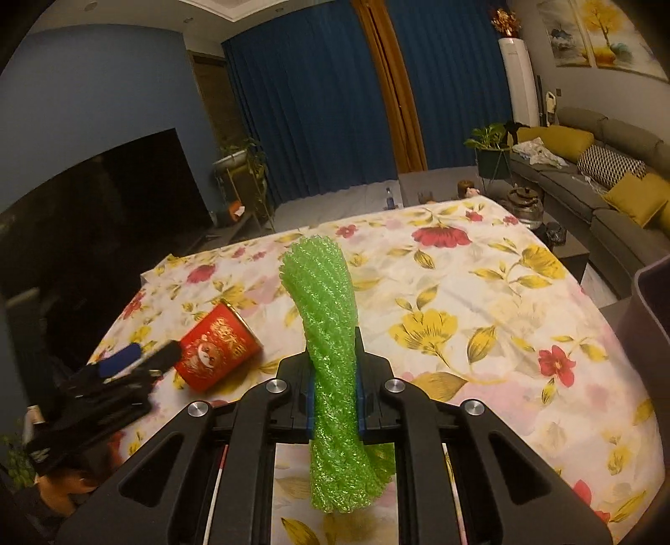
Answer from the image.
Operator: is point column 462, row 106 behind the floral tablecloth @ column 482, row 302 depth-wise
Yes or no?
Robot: yes
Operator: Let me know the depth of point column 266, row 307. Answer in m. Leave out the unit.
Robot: 0.31
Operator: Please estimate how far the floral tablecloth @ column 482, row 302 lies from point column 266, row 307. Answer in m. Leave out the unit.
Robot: 0.25
